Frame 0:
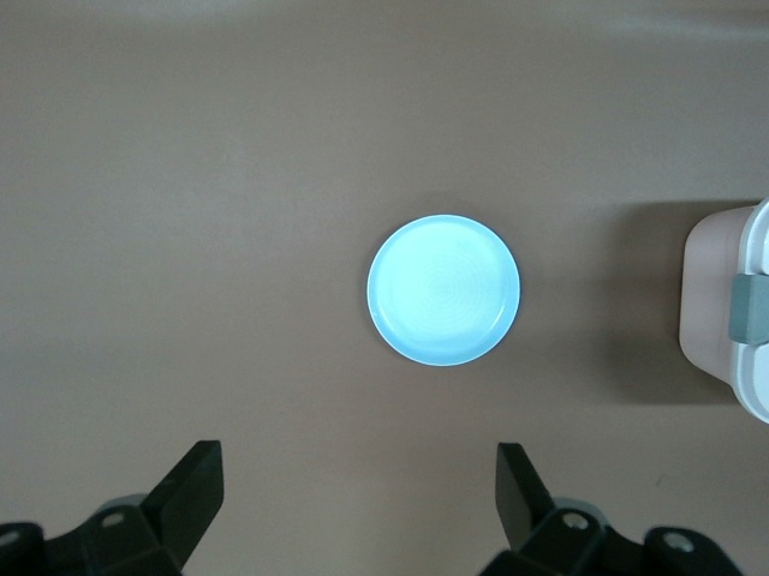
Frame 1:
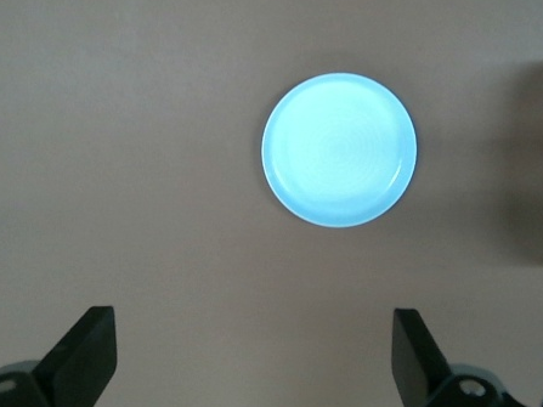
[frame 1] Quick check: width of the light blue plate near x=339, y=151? Probably around 0.187 m.
